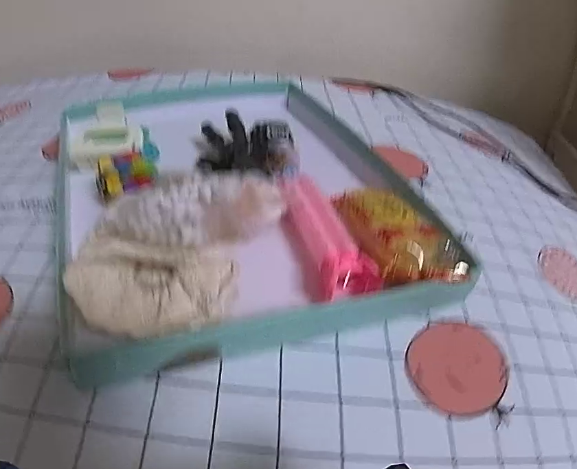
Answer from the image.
Given the point at x=111, y=336 and the gold packet near x=394, y=235, the farther one from the lens is the gold packet near x=394, y=235.
Comparing the point at x=270, y=93 and the point at x=64, y=10, the more distant object is the point at x=64, y=10.
The camera sees the tray near x=257, y=331 at a depth of 0.188 metres.
